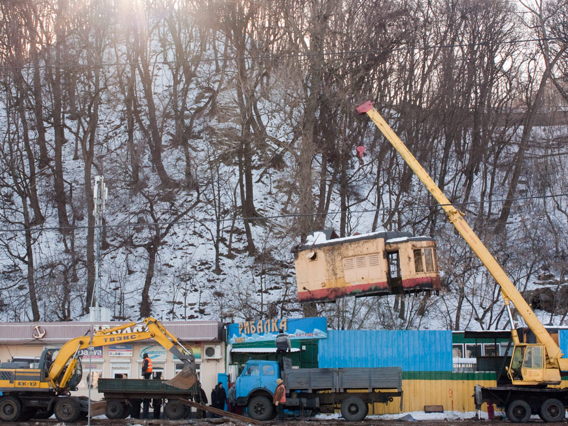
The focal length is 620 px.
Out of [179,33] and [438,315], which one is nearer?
[438,315]

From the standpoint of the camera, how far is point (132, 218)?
41072 millimetres

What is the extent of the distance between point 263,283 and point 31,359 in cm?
1681

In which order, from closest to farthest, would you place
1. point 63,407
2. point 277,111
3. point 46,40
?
1. point 63,407
2. point 277,111
3. point 46,40

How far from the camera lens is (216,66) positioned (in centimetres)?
4766

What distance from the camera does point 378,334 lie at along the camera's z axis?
2497 cm

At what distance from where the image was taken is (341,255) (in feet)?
70.7

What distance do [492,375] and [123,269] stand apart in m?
23.2

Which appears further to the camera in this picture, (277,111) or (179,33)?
(179,33)

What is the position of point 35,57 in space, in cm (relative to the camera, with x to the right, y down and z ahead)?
(-1612, -1009, 4031)

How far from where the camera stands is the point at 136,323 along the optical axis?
21710 millimetres

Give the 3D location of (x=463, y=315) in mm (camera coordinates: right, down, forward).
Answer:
(9998, 5729, 34404)

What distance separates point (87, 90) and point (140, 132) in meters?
4.94

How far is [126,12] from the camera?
148 feet

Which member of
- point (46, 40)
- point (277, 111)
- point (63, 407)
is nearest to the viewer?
point (63, 407)

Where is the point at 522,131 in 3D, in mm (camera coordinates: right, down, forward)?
(19334, -6583, 49878)

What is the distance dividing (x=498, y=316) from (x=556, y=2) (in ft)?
80.1

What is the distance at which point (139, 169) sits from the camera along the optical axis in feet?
144

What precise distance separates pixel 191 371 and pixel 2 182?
28368 millimetres

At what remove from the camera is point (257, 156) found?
46342mm

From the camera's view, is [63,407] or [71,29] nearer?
[63,407]

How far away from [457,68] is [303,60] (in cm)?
1318

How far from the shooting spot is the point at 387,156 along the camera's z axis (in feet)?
145
